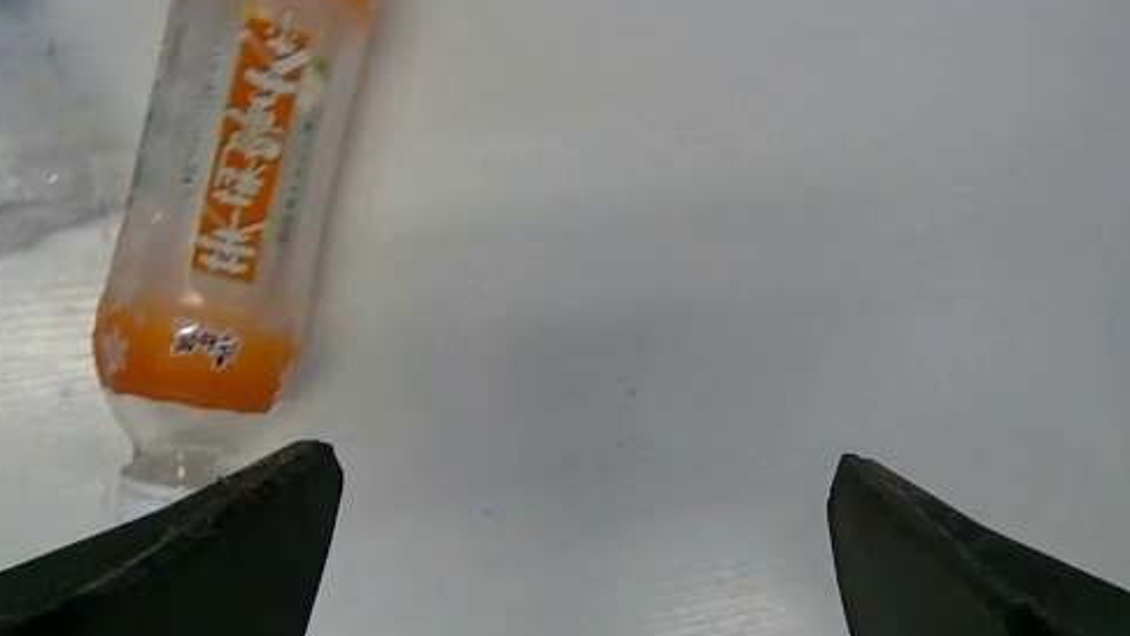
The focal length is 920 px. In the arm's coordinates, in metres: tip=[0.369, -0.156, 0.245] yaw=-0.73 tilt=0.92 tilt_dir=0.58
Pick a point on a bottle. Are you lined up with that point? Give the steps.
Bottle: at (201, 320)
Spot straight below the gripper: (428, 399)
Gap right in the image ≈ -0.075 m
Gap up in the image ≈ 0.028 m
Image right, in the arm's axes = (cos(yaw), sin(yaw)) = (cos(-0.73), sin(-0.73)) = (0.745, -0.667)
Image up, in the arm's axes = (-sin(yaw), cos(yaw)) = (0.667, 0.745)
Move = gap right · image right + gap up · image up = -0.075 · (0.745, -0.667) + 0.028 · (0.667, 0.745) = (-0.037, 0.071) m
Goal = tip + move = (0.369, -0.156) + (-0.037, 0.071) = (0.332, -0.085) m
Distance to move = √((-0.037)² + 0.071²) = 0.080 m
Lined up (within 0.02 m)? 0.080 ≥ 0.02, so no
